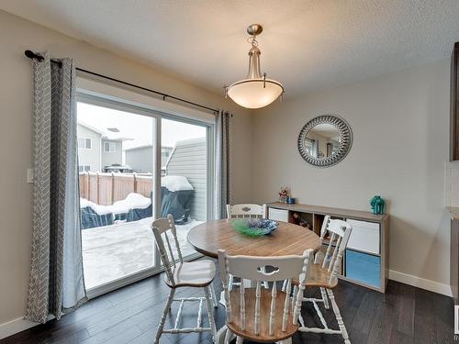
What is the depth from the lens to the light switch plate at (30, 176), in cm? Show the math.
Opposite edges: (30, 168), (30, 183)
True size parallel to the image plane ≈ 11.8 cm
Size in pixels = 183 − 168 = 15 px
Focal length ≈ 230 px
Distance from the camera = focal length × true size ÷ size in pixels = 230 × 11.8 ÷ 15 = 180.9 cm
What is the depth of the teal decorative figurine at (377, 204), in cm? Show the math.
Opposite edges: (377, 195), (377, 214)
True size parallel to the image plane ≈ 22.7 cm
Size in pixels = 214 − 195 = 19 px
Distance from the camera = focal length × true size ÷ size in pixels = 230 × 22.7 ÷ 19 = 274.8 cm
